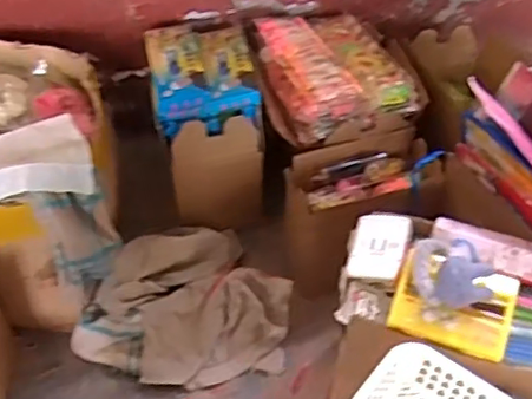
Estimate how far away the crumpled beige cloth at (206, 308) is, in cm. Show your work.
Endpoints: (96, 294), (292, 293)
Physical span ≈ 26.5 cm
Apparent span = √((292 − 96)² + (294 − 293)²) = 196 px
Focal length ≈ 700 px
Distance from the camera = focal length × physical span ÷ apparent span = 700 × 26.5 ÷ 196 = 94.6 cm
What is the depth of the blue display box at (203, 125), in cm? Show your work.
Endpoints: (190, 25), (216, 229)
Physical span ≈ 30.8 cm
Apparent span = √((216 − 190)² + (229 − 25)²) = 206 px
Distance from the camera = focal length × physical span ÷ apparent span = 700 × 30.8 ÷ 206 = 104.7 cm
